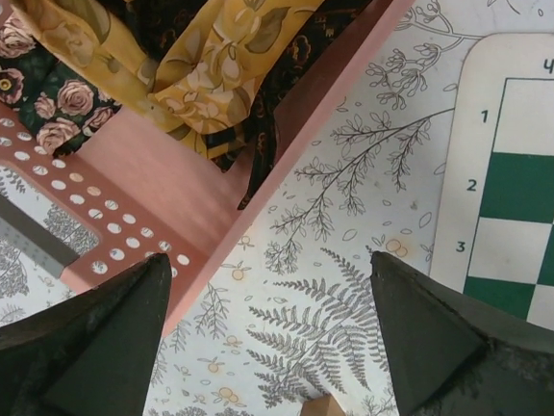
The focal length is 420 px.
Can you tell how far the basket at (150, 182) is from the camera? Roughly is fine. 279 mm.
